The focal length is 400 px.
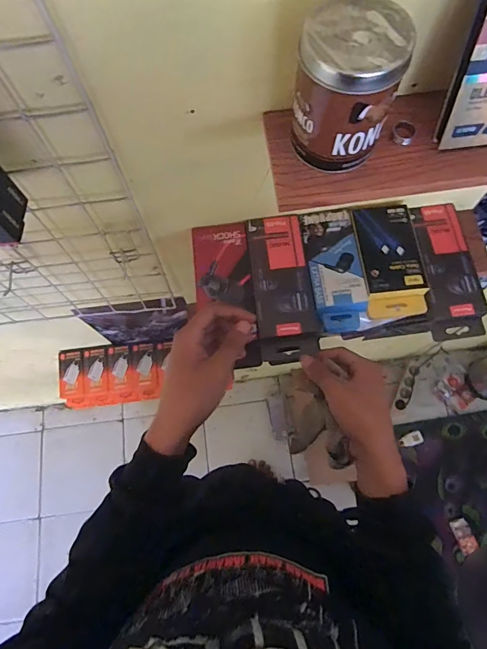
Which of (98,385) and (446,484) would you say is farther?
(446,484)

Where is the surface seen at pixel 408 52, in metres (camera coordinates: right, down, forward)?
(0.107, -0.176, 0.260)

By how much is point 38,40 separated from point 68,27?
2.6 cm

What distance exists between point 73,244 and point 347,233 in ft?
1.169

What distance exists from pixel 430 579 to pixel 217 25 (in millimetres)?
1618

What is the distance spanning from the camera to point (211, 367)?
0.393 meters

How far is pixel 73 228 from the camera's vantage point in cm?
50.1

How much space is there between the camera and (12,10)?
0.879ft

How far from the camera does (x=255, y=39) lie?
307 mm

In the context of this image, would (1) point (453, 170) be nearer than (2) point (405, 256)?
Yes

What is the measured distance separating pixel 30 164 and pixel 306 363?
0.356 m

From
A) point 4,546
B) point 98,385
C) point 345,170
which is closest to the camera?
point 345,170

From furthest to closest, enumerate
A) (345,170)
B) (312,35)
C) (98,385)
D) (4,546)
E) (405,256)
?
(4,546) → (98,385) → (405,256) → (345,170) → (312,35)

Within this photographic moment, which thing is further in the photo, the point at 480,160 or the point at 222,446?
the point at 222,446

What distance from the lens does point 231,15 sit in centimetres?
28.5

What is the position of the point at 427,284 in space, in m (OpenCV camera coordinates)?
(0.226, -0.049, 0.494)

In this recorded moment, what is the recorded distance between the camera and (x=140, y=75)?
324 mm

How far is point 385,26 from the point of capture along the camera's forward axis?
0.870 ft

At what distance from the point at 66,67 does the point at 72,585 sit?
44.2cm

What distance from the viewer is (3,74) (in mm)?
304

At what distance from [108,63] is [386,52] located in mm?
204

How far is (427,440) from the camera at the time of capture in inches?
57.63

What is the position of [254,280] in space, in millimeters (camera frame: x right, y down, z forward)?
(13, -54, 497)
